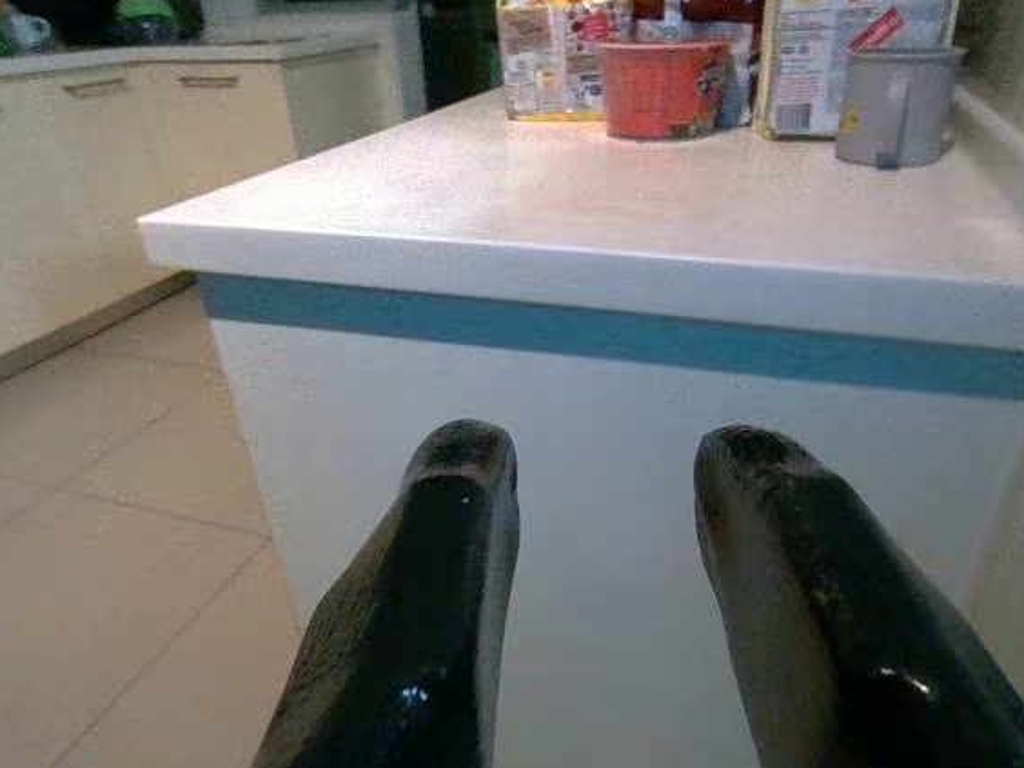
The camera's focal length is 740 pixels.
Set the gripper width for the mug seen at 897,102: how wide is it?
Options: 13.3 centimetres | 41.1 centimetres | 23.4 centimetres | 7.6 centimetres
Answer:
7.6 centimetres
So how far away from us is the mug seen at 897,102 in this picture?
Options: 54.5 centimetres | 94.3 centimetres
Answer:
54.5 centimetres
